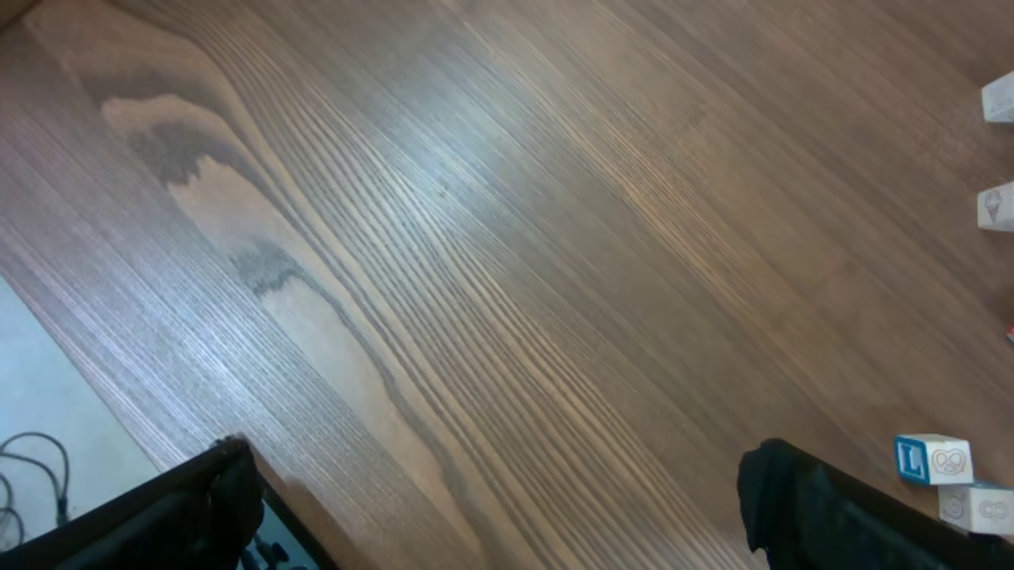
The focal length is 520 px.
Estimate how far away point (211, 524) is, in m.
0.082
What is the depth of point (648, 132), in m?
0.425
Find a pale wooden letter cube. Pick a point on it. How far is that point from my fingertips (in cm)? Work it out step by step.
Where the fingertips would meet: at (503, 468), depth ≈ 9.5 cm
Pale wooden letter cube: at (930, 456), depth ≈ 35.9 cm
Forward = object depth − fingertip depth = 35.9 − 9.5 = 26.4 cm
Right of the fingertips ≈ 30.0 cm
Down from the fingertips ≈ 8.7 cm
Total distance = √(forward² + right² + down²) = √(26.4² + 30.0² + 8.7²) = 40.9 cm
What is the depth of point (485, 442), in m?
0.395
